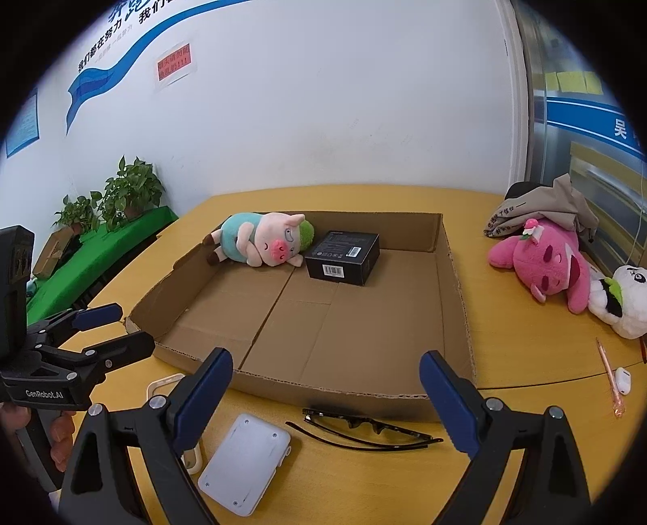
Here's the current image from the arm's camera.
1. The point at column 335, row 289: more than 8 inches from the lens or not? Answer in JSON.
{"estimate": true}
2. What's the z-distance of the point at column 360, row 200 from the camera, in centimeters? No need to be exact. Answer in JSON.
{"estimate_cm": 74}
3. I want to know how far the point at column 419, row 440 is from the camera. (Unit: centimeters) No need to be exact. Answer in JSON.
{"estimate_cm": 20}
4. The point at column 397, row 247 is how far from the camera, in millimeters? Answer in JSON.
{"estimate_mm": 463}
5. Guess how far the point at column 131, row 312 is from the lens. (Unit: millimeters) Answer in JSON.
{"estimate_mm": 290}
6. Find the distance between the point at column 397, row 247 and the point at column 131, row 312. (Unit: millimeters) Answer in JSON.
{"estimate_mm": 480}
